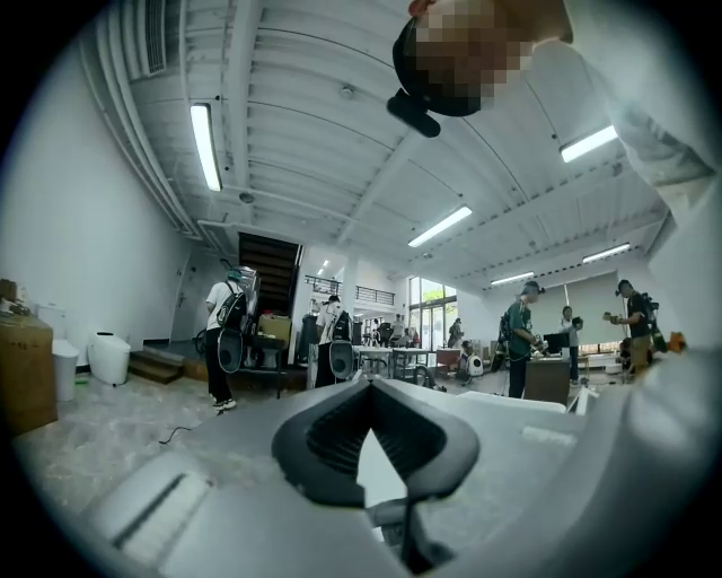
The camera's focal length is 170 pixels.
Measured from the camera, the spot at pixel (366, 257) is 3.535m away.
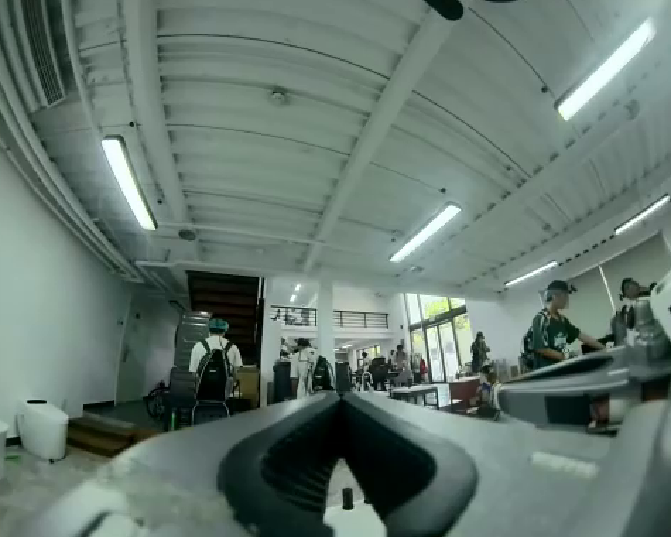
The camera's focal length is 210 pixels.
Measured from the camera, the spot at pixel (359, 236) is 2.879m away.
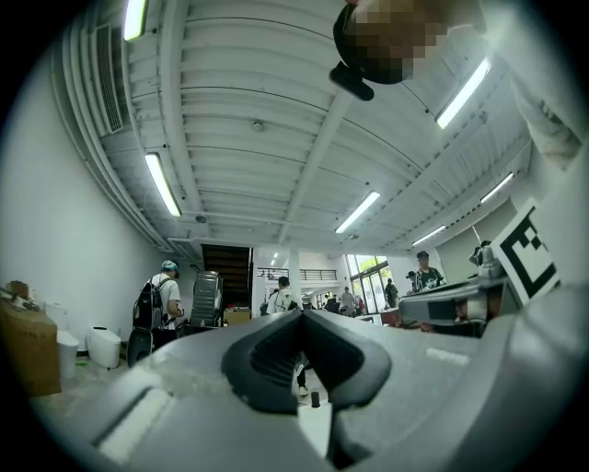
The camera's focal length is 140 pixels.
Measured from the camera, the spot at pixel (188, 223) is 2.541m away.
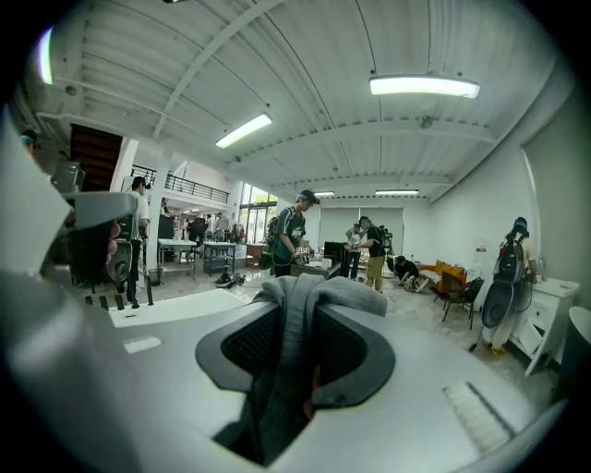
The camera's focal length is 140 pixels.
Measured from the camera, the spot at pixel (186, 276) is 2.445m away.
